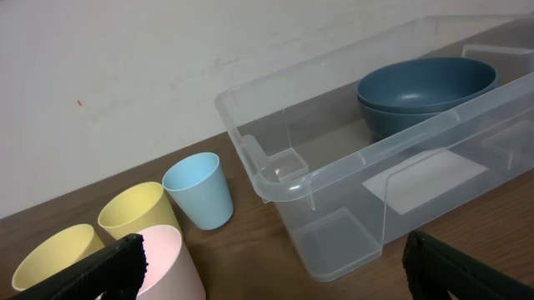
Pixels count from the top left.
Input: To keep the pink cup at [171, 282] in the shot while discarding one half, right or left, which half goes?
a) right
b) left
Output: a
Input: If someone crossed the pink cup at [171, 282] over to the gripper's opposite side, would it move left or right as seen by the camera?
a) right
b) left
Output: a
